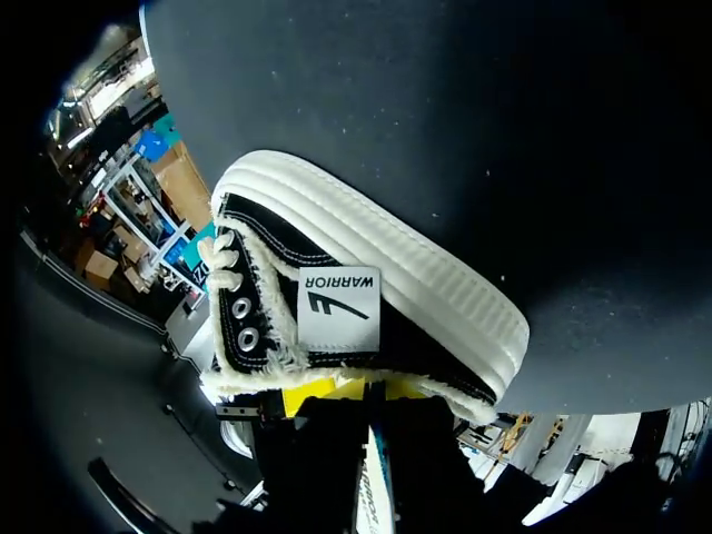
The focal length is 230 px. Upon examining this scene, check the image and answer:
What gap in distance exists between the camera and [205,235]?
43.7cm

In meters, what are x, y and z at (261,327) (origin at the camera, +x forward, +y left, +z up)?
(0.095, 0.048, -0.020)

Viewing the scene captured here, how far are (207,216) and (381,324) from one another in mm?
945

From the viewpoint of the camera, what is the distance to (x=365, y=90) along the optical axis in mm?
61

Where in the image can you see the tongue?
(208, 254)

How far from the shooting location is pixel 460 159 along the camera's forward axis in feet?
0.209

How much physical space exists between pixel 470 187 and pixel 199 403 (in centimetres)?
406.6

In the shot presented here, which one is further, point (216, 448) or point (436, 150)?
point (216, 448)

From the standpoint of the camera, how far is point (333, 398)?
78 mm

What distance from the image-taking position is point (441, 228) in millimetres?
94

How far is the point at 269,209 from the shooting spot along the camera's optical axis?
0.377 feet

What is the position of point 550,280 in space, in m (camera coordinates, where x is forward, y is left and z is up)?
(0.071, -0.069, 0.001)

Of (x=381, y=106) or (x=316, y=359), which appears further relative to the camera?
(x=316, y=359)

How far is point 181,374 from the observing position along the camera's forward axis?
8.606 ft

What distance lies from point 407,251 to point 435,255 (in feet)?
0.040

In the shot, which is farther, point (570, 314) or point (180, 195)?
point (180, 195)

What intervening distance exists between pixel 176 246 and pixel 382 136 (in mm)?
3033

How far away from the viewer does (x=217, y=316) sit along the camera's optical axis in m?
0.100
